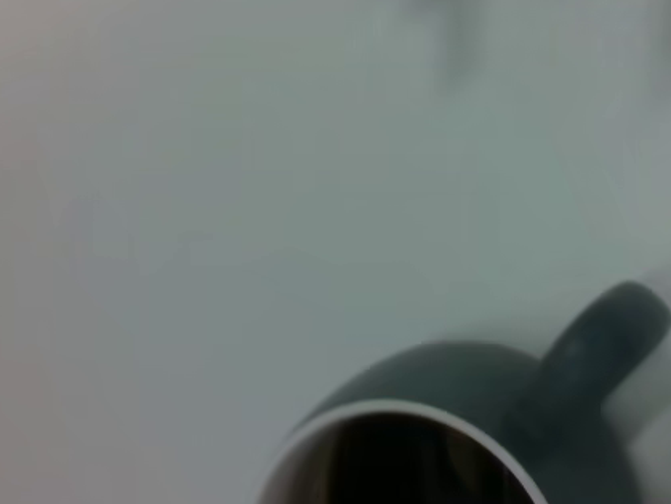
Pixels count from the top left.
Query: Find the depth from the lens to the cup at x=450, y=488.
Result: ~24.2 cm
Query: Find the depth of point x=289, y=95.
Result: ~26.5 cm
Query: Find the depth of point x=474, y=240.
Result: ~24.6 cm
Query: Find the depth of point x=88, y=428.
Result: ~29.5 cm
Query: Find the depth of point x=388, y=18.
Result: ~25.3 cm
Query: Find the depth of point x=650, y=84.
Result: ~22.9 cm
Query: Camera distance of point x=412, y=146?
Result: ~25.2 cm
